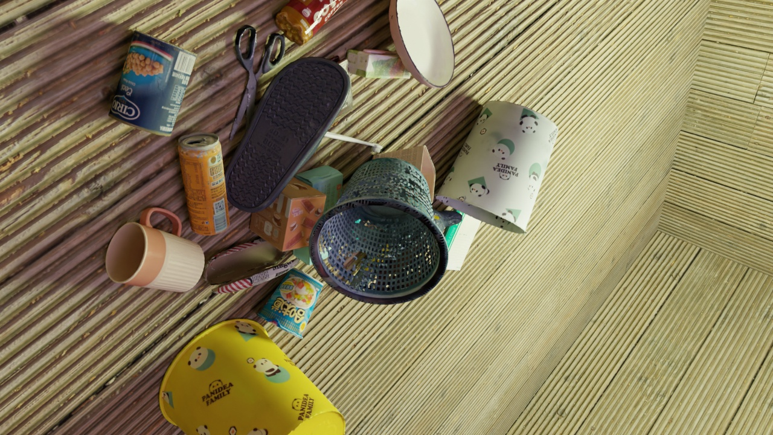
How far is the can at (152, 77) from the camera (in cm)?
68.4
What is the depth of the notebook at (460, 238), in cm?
149.6
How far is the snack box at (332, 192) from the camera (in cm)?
101.7
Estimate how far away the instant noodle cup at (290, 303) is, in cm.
104.1
